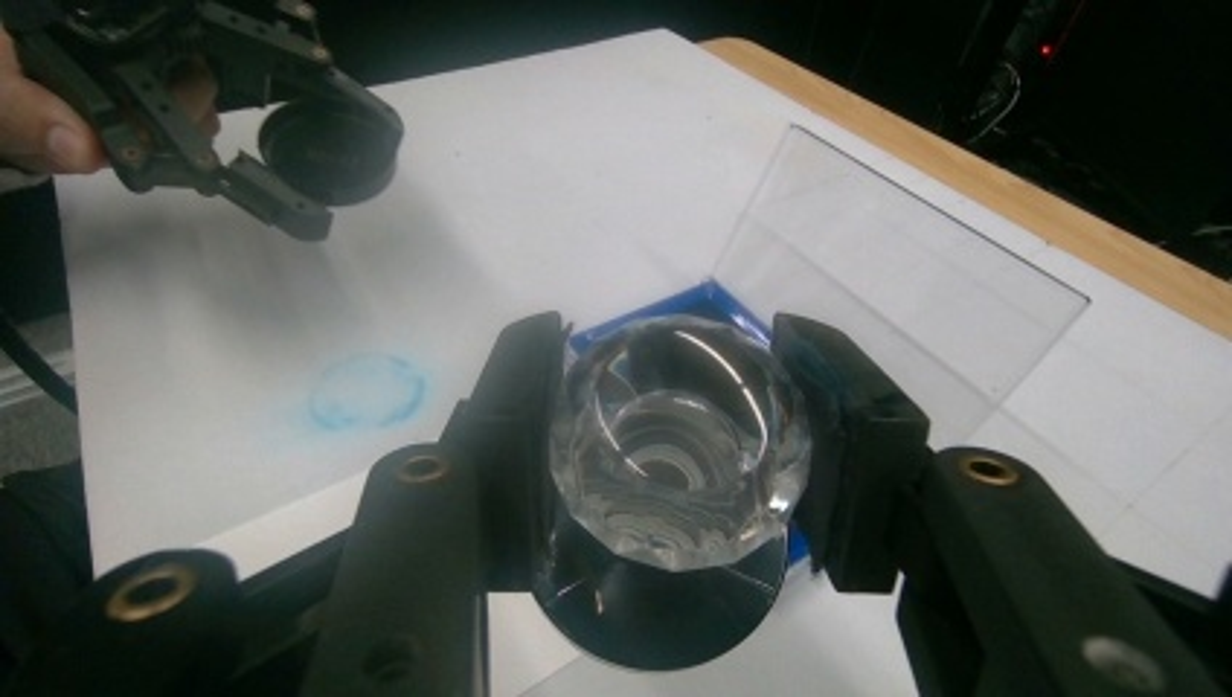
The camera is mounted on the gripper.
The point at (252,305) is 0 cm above the table.
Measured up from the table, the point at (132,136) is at 10 cm.
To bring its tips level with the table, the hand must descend 13 cm.
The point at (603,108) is 0 cm above the table.
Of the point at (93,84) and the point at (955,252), the point at (93,84) is higher.
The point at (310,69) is 10 cm above the table.
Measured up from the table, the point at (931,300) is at 6 cm.
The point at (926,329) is 5 cm above the table.
